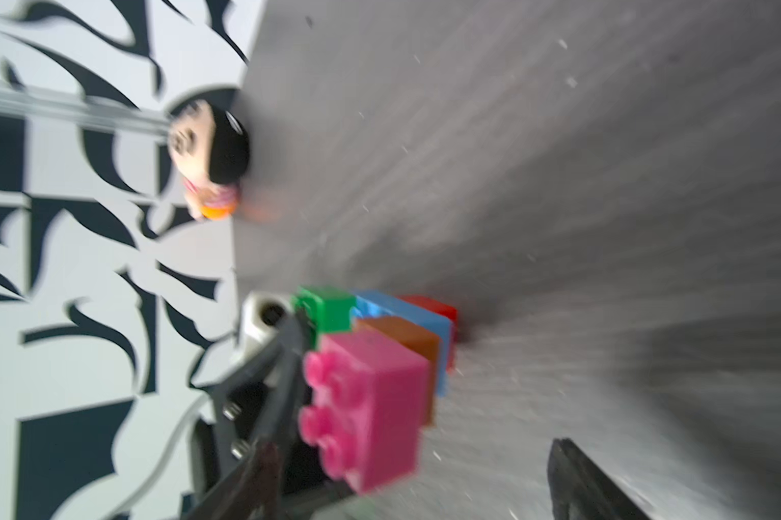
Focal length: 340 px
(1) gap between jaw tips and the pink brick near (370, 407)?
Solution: Approximately 2.2 centimetres
